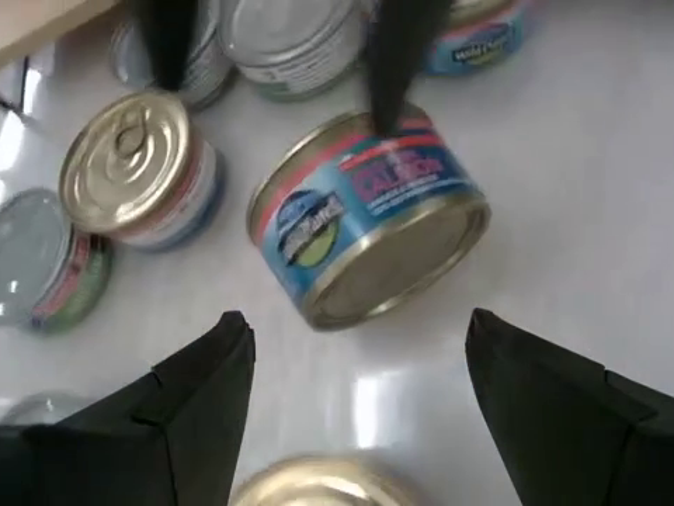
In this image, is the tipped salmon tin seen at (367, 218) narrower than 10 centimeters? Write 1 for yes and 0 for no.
1
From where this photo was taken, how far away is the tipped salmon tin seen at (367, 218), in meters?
0.140 meters.
